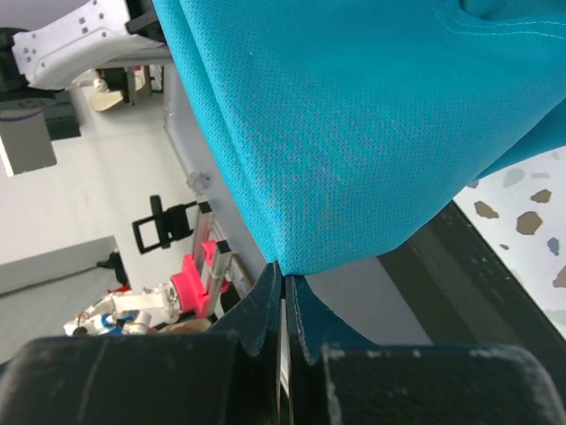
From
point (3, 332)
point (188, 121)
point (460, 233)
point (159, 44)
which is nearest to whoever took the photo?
point (460, 233)

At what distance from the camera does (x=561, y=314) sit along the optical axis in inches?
9.30

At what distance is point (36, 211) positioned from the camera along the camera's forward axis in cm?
261.7

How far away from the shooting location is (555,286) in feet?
0.773

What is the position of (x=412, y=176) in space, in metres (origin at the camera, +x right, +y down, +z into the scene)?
(0.050, -0.014, 0.140)

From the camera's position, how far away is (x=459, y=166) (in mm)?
147

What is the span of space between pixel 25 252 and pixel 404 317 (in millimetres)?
2840

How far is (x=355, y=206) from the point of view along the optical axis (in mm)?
134

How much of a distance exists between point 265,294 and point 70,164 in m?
3.273

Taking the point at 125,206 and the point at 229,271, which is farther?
the point at 125,206

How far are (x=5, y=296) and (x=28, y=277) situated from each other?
0.536 feet

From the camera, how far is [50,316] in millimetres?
2447

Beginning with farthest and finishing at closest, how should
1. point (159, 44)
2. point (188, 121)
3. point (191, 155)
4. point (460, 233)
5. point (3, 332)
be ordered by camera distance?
point (3, 332), point (191, 155), point (188, 121), point (159, 44), point (460, 233)

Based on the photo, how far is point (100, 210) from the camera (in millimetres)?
2793

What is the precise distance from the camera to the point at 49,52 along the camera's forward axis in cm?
44.3

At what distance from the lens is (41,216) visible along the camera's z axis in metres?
2.612

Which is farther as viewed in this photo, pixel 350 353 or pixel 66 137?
pixel 66 137

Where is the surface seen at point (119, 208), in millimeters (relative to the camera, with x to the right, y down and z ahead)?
(-1281, -28, 2847)

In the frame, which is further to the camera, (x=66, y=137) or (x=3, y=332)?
(x=66, y=137)

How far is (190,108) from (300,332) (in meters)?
0.794

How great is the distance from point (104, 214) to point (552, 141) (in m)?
3.002

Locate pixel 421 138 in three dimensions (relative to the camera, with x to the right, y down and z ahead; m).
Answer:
(0.054, -0.029, 0.142)

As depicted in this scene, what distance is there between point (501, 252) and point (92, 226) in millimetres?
2923
